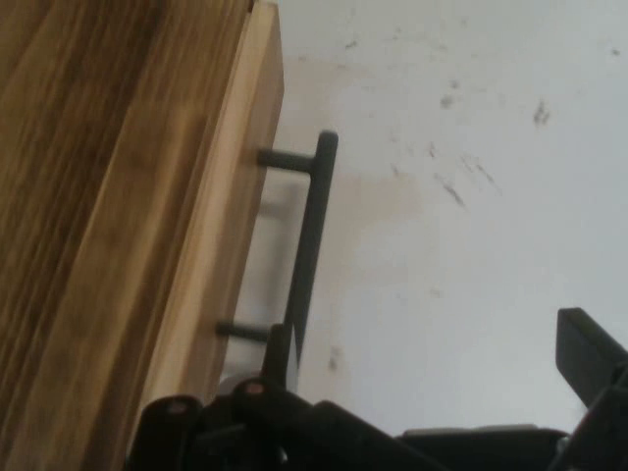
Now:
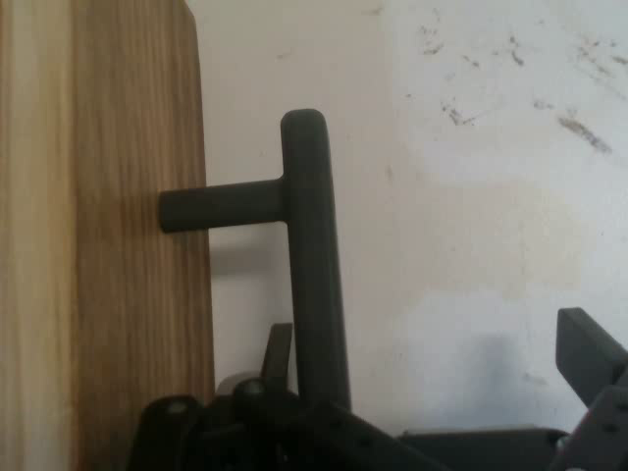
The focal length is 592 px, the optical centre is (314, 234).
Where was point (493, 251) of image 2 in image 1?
[398, 235]
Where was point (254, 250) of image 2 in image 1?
[280, 206]
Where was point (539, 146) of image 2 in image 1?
[432, 195]
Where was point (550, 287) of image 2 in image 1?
[420, 258]
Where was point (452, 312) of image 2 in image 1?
[371, 258]
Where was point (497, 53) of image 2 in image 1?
[423, 149]
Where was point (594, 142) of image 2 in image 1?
[457, 200]
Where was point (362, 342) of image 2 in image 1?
[322, 261]
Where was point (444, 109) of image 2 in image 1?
[391, 166]
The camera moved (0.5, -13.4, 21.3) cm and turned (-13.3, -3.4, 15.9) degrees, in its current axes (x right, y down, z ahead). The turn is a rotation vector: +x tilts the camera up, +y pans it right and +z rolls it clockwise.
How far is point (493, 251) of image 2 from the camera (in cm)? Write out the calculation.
Same point in image 1: (398, 235)
Lens distortion: small
Corrected for the turn = (398, 235) rotated by (13.3, 3.4, -15.9) degrees = (415, 67)
Parallax in y = 67 - 251 = -184 px
Pixels from centre = 67 - 234 = -167 px
Depth = (focal length * move down - pixels from centre * move ahead) / parallax = (592 * (-13.4) - (-167) * 21.3) / (-184) = (-7932.8 - (-3557.1)) / (-184) = -4375.7 / (-184) = 23.8 cm
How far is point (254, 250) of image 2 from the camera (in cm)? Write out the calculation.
Same point in image 1: (280, 206)
Lens distortion: small
Corrected for the turn = (280, 206) rotated by (13.3, 3.4, -15.9) degrees = (288, 72)
Parallax in y = 72 - 250 = -178 px
Pixels from centre = 72 - 234 = -162 px
Depth = (focal length * move down - pixels from centre * move ahead) / parallax = (592 * (-13.4) - (-162) * 21.3) / (-178) = (-7932.8 - (-3450.6)) / (-178) = -4482.2 / (-178) = 25.2 cm
